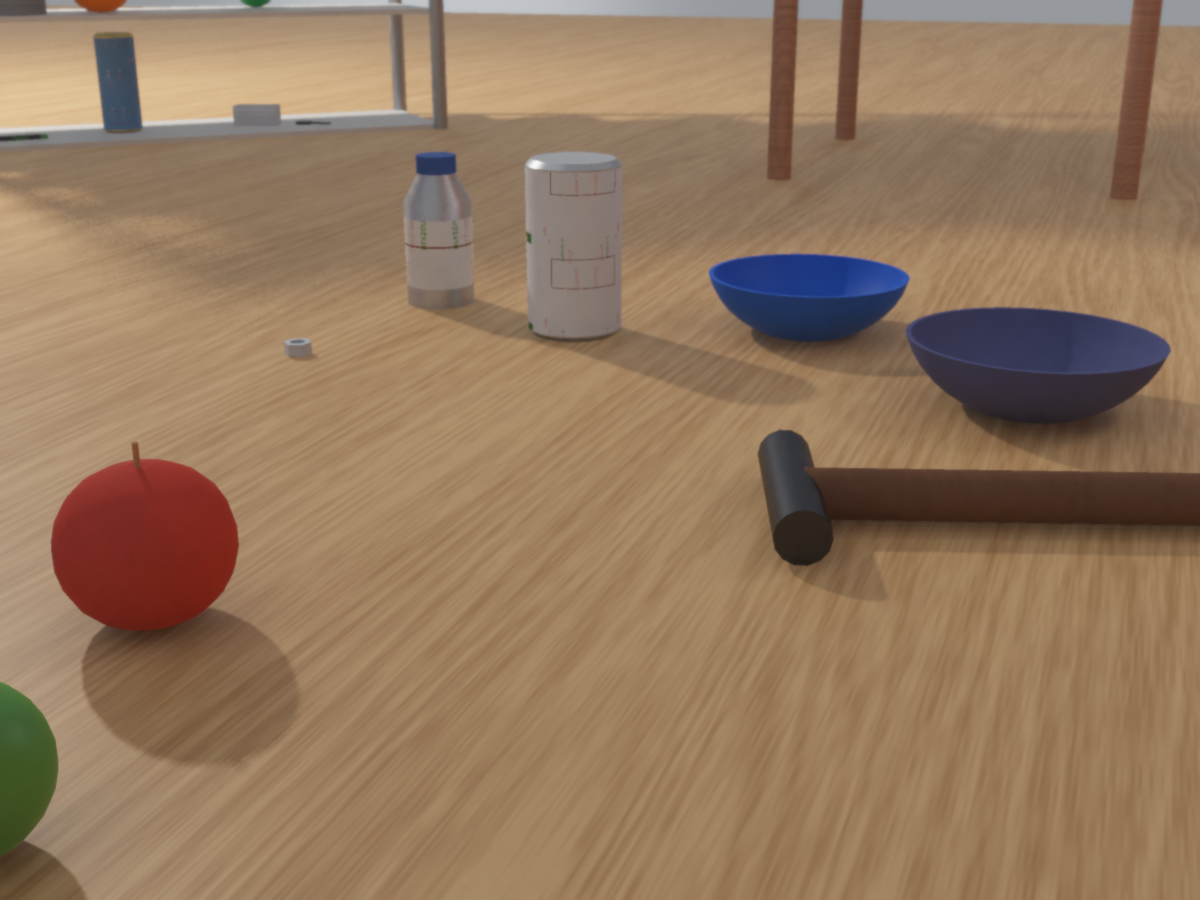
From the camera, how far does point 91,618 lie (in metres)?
0.59

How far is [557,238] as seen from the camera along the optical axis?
96.3cm

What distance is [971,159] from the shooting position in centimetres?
181.4

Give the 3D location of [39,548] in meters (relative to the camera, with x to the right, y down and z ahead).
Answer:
(-0.256, 0.045, 0.655)

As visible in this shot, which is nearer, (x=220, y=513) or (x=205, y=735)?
(x=205, y=735)

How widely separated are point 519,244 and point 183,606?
795mm

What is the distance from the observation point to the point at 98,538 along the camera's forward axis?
54.1cm

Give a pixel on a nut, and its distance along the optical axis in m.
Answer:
(298,347), 0.953 m

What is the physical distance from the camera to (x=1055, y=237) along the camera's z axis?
1.34m

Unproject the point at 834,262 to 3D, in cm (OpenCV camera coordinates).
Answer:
(17.4, -13.9, 106.4)

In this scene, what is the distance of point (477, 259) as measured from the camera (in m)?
1.25

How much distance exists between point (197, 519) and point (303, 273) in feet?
2.20

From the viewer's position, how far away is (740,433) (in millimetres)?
807

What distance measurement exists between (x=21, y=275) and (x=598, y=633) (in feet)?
2.65

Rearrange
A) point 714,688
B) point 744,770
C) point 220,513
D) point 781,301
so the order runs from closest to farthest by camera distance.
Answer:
1. point 744,770
2. point 714,688
3. point 220,513
4. point 781,301

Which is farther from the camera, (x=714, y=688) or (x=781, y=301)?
(x=781, y=301)

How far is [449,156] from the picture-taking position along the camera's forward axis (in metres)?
1.06

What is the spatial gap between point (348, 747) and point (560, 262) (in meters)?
0.53

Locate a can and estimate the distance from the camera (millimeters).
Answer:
[574, 245], 963 millimeters
